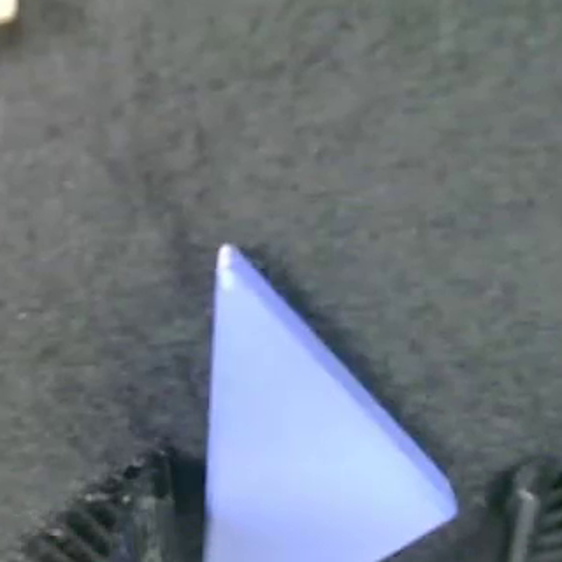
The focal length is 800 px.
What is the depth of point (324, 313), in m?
0.105
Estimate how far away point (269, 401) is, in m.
0.104
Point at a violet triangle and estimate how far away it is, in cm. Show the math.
Pixel: (302, 452)
Opposite edges: (206, 452), (434, 463)
Span in the image = sqrt((434 - 206)**2 + (463 - 452)**2) = 228 px
Actual span ~ 3.2 cm
Distance = focal length * actual span / span in the image = 800 * 3.2 / 228 = 11.2 cm
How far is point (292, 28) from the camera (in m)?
0.090
